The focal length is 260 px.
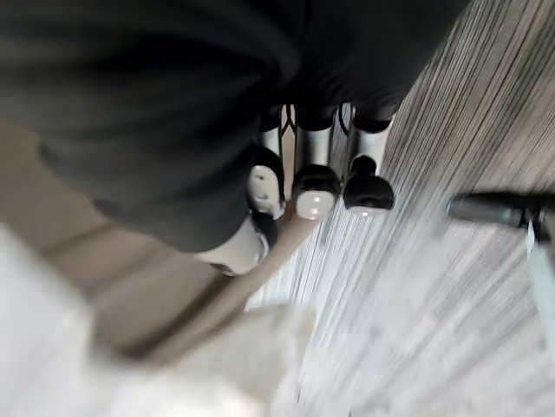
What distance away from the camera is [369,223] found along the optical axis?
641 millimetres

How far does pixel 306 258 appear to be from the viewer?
800mm

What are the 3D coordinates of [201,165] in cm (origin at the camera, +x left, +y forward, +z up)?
(1.8, 6.9, 1.4)

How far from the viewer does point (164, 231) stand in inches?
3.61

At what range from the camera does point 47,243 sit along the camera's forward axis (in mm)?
196

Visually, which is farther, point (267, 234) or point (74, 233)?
point (74, 233)

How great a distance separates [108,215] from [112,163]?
0.100 feet

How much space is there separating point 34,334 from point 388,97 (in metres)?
0.286

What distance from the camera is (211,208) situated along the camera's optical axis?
0.084 m

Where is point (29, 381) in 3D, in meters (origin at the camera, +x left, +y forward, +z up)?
(0.193, 0.205, -0.130)

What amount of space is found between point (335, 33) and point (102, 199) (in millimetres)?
79

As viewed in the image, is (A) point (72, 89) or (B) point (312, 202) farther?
(B) point (312, 202)

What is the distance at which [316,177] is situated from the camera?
131mm

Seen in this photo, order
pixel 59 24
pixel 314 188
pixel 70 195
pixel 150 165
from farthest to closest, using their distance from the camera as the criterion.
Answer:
pixel 70 195
pixel 314 188
pixel 150 165
pixel 59 24

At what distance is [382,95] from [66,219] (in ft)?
0.746

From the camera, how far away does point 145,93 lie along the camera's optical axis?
51 mm

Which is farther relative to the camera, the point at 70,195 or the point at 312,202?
the point at 70,195

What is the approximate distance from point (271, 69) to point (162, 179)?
0.131 ft

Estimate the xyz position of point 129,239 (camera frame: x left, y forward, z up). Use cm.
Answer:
(12.6, 23.5, -1.8)

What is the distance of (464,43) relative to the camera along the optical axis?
0.353 metres

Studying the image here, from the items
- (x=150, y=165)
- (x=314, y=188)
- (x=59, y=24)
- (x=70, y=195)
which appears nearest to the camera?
(x=59, y=24)

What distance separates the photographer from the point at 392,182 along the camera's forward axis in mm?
537

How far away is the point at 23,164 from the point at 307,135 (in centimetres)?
19.1
